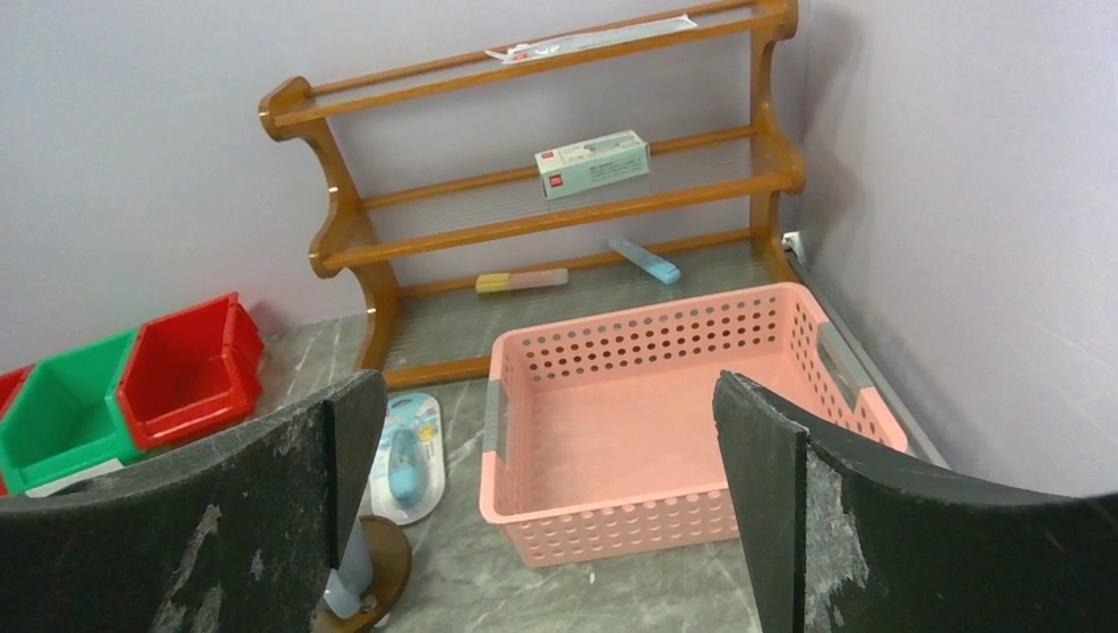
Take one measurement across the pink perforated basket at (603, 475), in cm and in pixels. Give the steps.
True size ≈ 21.5 cm
Edge pixels: (663, 303), (705, 541)
Size in pixels = sqrt((705 - 663)^2 + (541 - 303)^2) = 242 px
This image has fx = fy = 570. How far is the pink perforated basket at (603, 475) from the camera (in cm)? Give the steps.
Depth = focal length * true size / size in pixels = 570 * 21.5 / 242 = 50.6 cm
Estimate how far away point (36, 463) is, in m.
0.613
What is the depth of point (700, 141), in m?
0.645
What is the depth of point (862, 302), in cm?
60.4
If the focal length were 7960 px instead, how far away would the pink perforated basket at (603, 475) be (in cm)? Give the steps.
Depth = focal length * true size / size in pixels = 7960 * 21.5 / 242 = 707.2 cm
